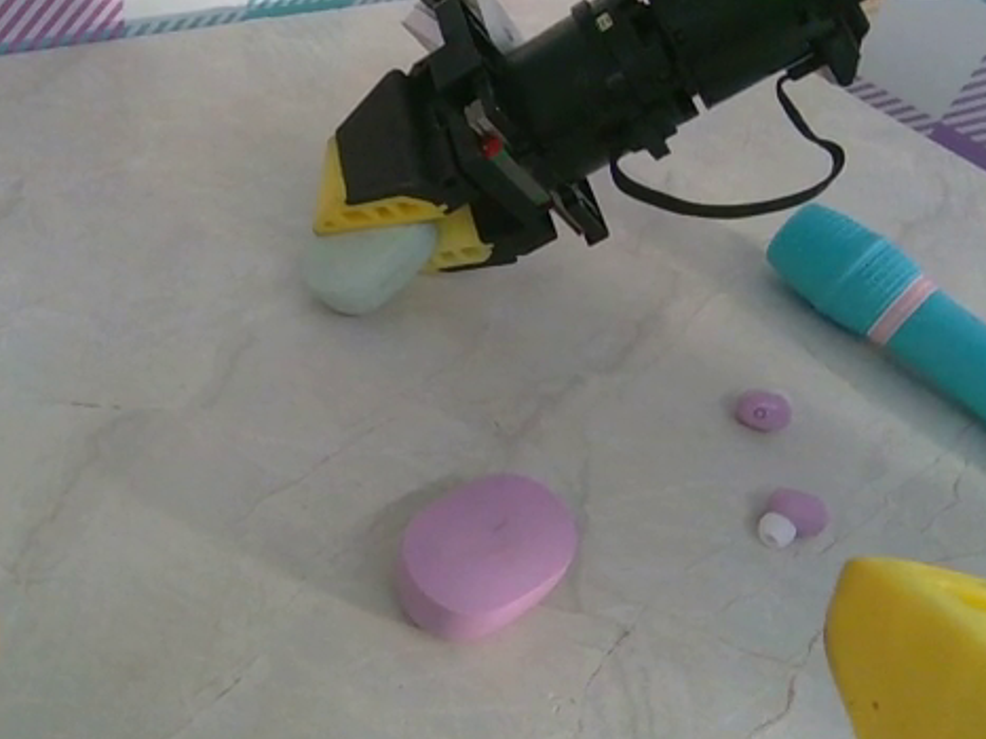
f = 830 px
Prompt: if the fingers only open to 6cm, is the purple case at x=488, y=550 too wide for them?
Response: no

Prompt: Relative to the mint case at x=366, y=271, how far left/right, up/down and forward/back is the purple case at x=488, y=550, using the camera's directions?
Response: right: 4.1cm, down: 8.7cm, back: 8.5cm

